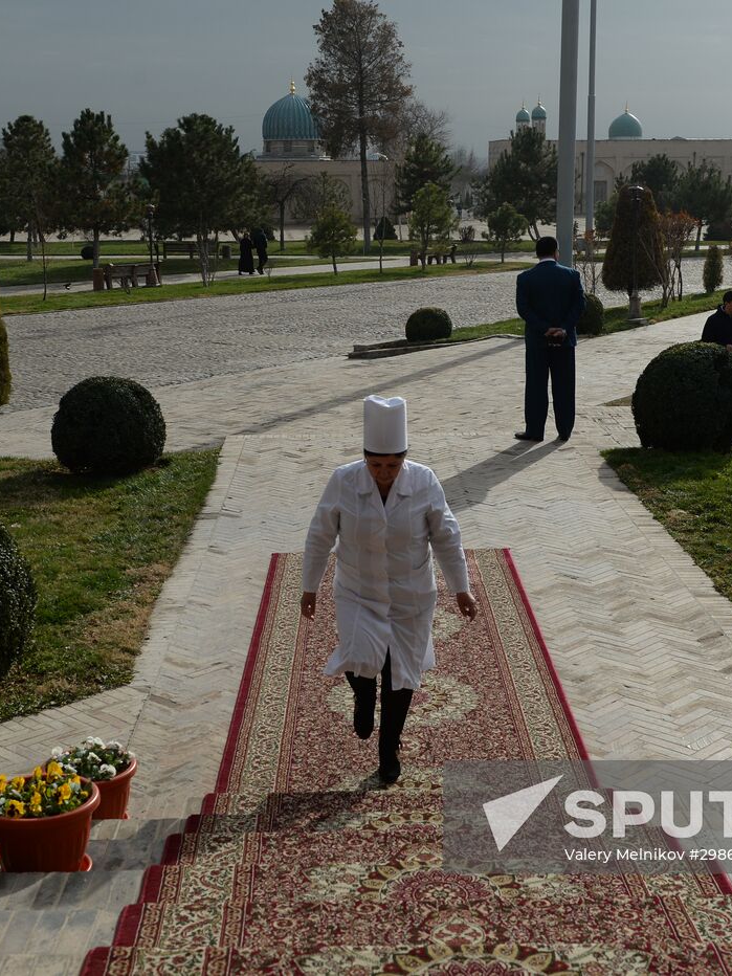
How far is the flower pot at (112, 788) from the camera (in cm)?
497.7
